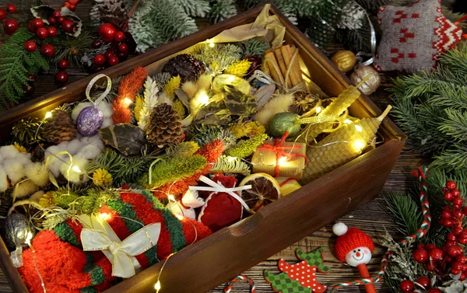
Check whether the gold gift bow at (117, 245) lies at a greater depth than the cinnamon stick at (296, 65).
No
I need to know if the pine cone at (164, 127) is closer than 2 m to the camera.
Yes
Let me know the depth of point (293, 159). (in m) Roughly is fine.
1.06 m
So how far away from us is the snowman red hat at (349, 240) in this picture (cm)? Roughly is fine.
108 cm
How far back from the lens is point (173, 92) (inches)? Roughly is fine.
43 in
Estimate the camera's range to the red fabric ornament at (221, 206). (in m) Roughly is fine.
1.02 m
